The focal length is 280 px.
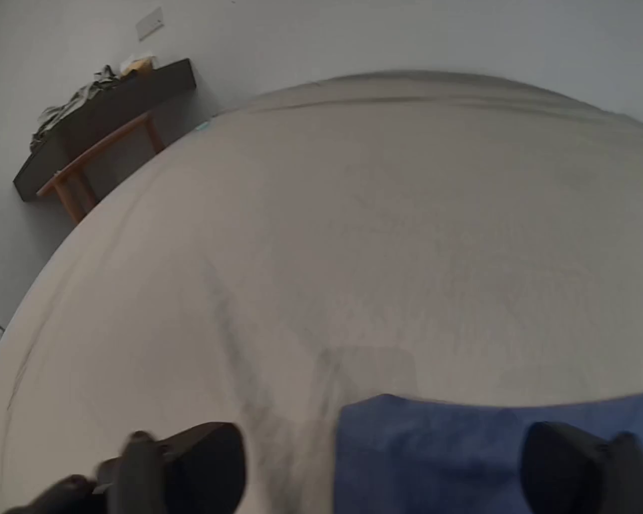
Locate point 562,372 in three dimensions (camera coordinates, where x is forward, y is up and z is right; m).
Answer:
(0.100, -0.057, 0.121)

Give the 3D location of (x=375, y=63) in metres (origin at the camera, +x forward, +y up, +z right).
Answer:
(0.763, 0.613, 0.134)

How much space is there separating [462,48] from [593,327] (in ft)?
2.86

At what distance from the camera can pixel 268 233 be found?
241 mm

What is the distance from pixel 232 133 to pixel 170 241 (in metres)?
0.37

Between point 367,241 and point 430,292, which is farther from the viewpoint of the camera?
point 367,241

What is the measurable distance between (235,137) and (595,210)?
0.57m

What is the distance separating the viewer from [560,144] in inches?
11.75

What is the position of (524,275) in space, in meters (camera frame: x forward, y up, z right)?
(0.151, -0.009, 0.130)

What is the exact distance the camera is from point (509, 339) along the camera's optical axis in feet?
0.40

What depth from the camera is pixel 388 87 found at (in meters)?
0.62

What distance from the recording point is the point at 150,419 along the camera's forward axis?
0.14 metres

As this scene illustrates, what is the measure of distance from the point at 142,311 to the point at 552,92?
1.03 metres

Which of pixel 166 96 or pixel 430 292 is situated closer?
pixel 430 292

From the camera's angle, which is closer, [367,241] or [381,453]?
[381,453]

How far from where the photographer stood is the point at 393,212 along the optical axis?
226mm

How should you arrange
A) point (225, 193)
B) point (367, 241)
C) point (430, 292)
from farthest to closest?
point (225, 193) > point (367, 241) > point (430, 292)

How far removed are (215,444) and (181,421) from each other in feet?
0.28

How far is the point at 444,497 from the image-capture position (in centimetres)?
7.9

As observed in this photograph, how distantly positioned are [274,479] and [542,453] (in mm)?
111

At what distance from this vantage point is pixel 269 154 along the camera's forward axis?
39.0 cm

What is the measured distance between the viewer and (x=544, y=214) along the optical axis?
0.629 ft

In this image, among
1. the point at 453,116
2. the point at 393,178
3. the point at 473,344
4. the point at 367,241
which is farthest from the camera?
the point at 453,116
